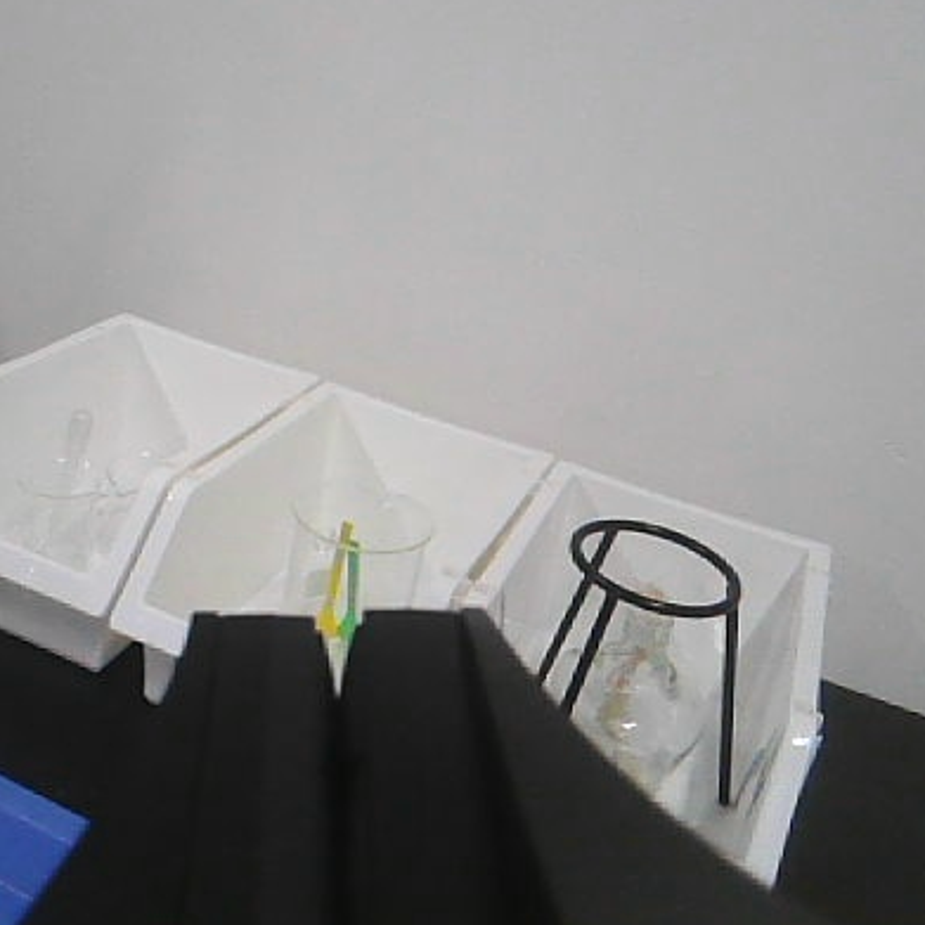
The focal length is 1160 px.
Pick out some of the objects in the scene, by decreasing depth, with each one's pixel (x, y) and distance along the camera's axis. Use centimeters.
white plastic bin: [221, 538]; 63.3 cm
white plastic bin: [531, 580]; 61.6 cm
clear glass beaker: [358, 547]; 59.0 cm
clear glass bottle: [635, 706]; 57.9 cm

